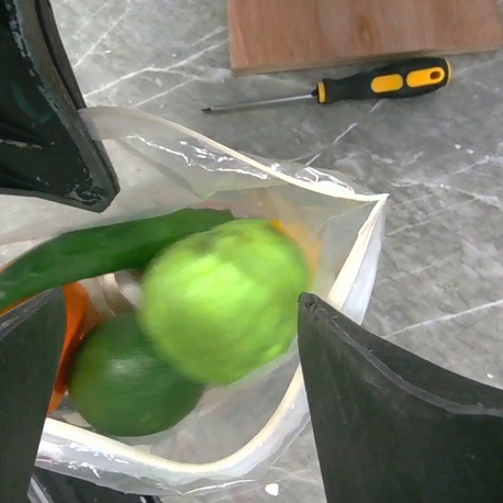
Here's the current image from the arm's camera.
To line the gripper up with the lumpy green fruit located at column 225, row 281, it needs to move 17 mm to the right.
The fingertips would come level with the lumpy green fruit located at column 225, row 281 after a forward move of 26 mm.
